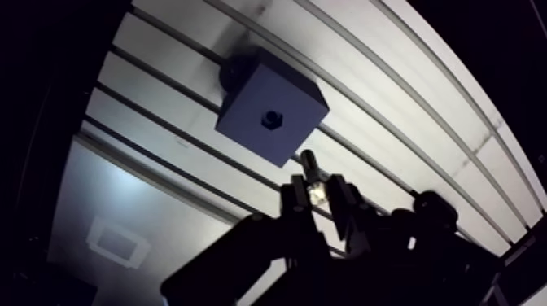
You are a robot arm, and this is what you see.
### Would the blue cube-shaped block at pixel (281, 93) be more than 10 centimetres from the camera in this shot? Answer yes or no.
Yes

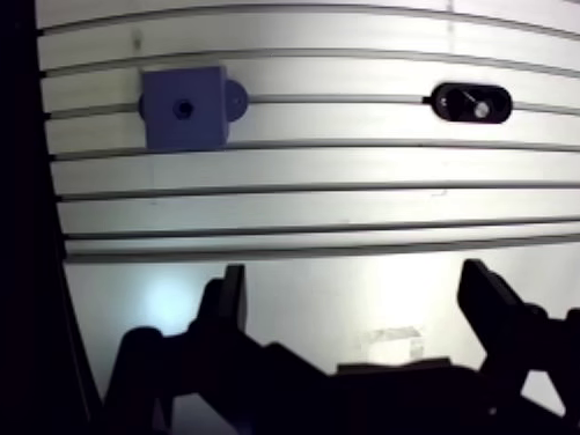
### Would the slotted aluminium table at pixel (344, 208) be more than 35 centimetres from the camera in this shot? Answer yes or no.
Yes

